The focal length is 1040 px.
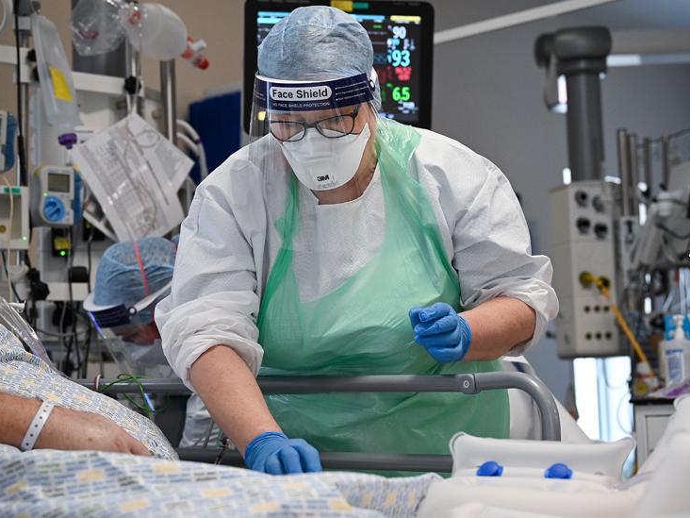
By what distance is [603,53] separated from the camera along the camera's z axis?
689 centimetres

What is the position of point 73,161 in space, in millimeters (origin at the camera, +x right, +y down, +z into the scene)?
(-1035, -371, 3938)

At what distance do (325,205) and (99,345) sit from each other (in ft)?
7.38

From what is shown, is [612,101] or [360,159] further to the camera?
[612,101]

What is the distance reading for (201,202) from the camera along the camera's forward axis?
2.10 metres

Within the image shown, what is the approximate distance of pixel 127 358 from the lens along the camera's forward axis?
3422mm

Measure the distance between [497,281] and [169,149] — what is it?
235 centimetres

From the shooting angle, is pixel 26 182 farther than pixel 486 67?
No

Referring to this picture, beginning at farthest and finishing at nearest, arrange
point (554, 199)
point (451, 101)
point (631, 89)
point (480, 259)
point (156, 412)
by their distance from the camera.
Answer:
point (631, 89)
point (451, 101)
point (554, 199)
point (156, 412)
point (480, 259)

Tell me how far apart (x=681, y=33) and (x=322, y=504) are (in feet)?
21.7

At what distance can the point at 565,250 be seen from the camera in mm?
5815

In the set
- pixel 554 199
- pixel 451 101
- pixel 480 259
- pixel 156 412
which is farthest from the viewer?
pixel 451 101

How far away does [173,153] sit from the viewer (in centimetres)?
417

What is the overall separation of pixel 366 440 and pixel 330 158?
0.58 m

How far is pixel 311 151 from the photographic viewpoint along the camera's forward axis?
1999mm

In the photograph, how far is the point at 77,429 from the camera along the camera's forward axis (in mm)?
1645

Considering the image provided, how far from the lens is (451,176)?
2.09 metres

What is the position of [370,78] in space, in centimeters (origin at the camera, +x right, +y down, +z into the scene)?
(5, -36, 206)

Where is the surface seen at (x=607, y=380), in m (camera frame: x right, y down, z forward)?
(1.98, 0.92, 7.89)

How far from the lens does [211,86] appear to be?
666 centimetres

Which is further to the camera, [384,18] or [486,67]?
[486,67]

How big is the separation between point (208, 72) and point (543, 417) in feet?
16.8

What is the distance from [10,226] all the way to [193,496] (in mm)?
2725
